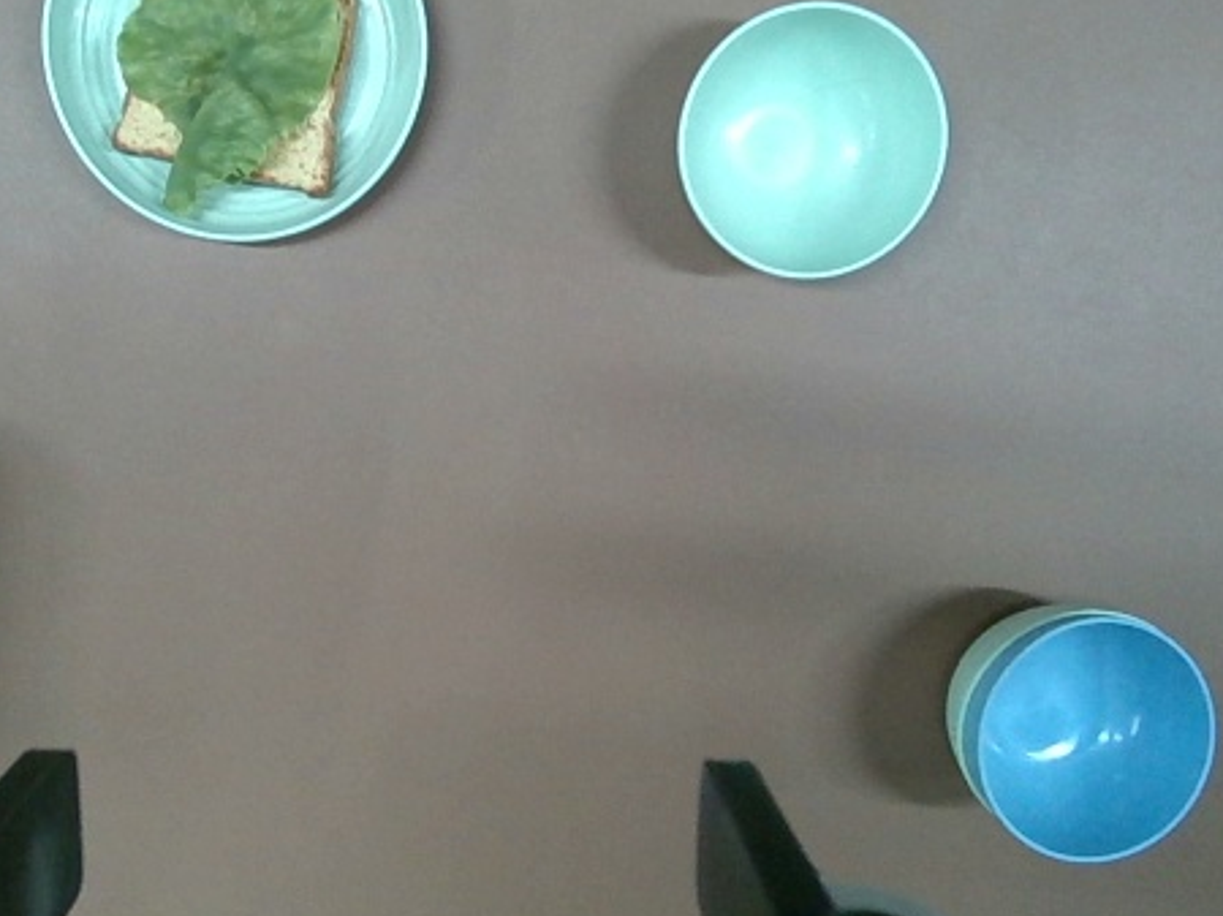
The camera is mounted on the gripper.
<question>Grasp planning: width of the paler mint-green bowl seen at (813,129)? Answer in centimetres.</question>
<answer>Best guess: 13.3 centimetres.</answer>
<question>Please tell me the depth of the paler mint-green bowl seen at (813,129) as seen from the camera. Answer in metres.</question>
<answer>Depth: 0.562 metres.</answer>
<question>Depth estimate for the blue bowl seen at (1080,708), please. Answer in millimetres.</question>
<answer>Around 607 millimetres.</answer>
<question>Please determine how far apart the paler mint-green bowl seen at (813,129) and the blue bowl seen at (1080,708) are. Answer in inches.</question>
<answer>Somewhere around 14.5 inches.</answer>
